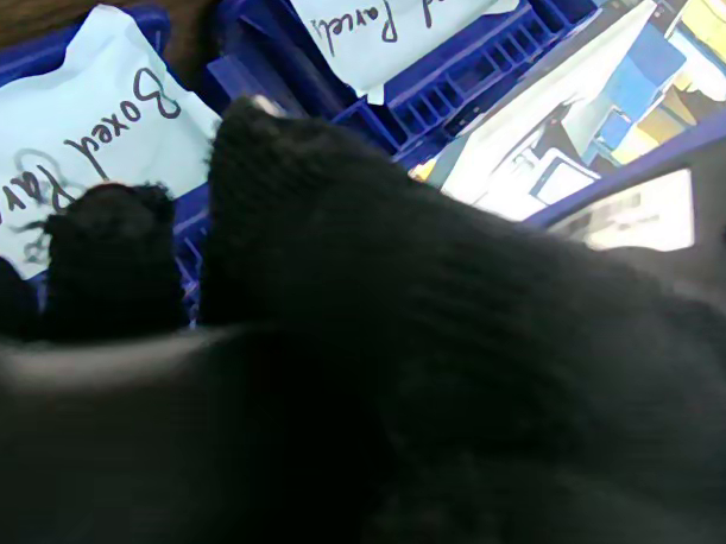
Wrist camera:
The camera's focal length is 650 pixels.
[request] How much further from the camera does the spot at pixel 595,111 appear to be than the spot at pixel 133,102 (centimetres)? No need to be exact. Answer in a sentence.
[reply] The gap is 64 cm.
[request] what is distance of the spot at pixel 84,81 to the camera
(Unit: centimetres) No need to be exact. Tell me briefly.
[reply] Maybe 27 cm.
[request] The spot at pixel 46,39 — depth (centimetres)? No need to be exact. Tell me briefly.
[reply] Maybe 26 cm.
[request] Find the depth of the spot at pixel 408,80. (Unit: centimetres) No need to be exact. Answer in a sentence.
[reply] That's 37 cm.
[request] Give the 3D distance separating the spot at pixel 408,80 and the spot at pixel 266,49. (Unit: centimetres) No need to be exact. Answer in a sentence.
[reply] It comes to 8 cm.
